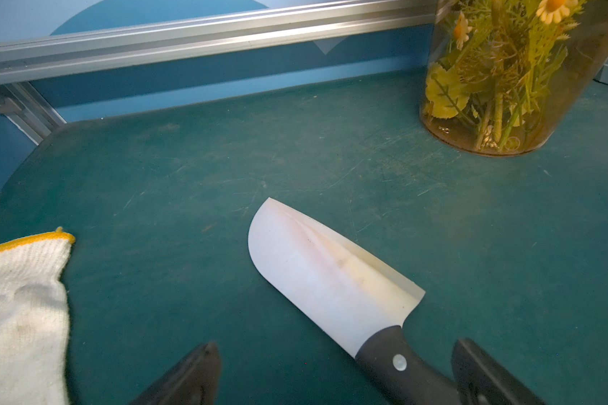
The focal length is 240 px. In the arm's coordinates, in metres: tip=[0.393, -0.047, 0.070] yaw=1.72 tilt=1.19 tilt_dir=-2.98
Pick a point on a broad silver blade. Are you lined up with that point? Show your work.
Broad silver blade: pixel (345, 288)
Where the gripper would land if lowered straight down: (342, 369)
Error right in the image ≈ 0.003 m
Error up in the image ≈ 0.040 m
Image right, in the arm's axes = (cos(yaw), sin(yaw)) = (cos(1.72), sin(1.72)) = (-0.149, 0.989)
Image up, in the arm's axes = (-sin(yaw), cos(yaw)) = (-0.989, -0.149)
Move = error right × image right + error up × image up = 0.003 × (-0.149, 0.989) + 0.040 × (-0.989, -0.149) = (-0.040, -0.003) m
Goal = tip + move = (0.393, -0.047) + (-0.040, -0.003) = (0.353, -0.050) m
Length of the move = √((-0.040)² + (-0.003)²) = 0.040 m
Lined up (within 0.02 m)? 0.040 ≥ 0.02, so no
